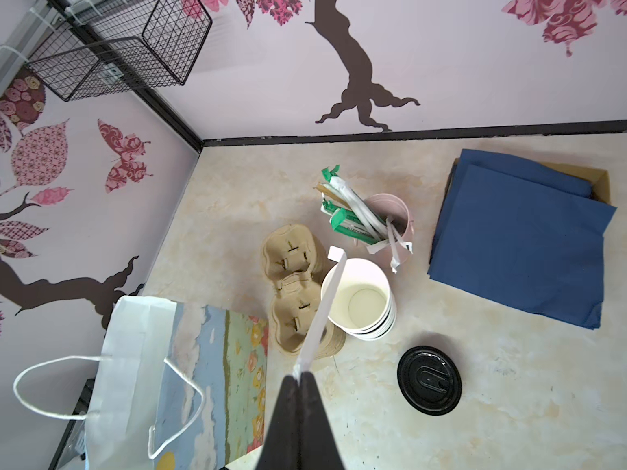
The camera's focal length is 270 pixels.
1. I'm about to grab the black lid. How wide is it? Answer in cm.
8.8 centimetres
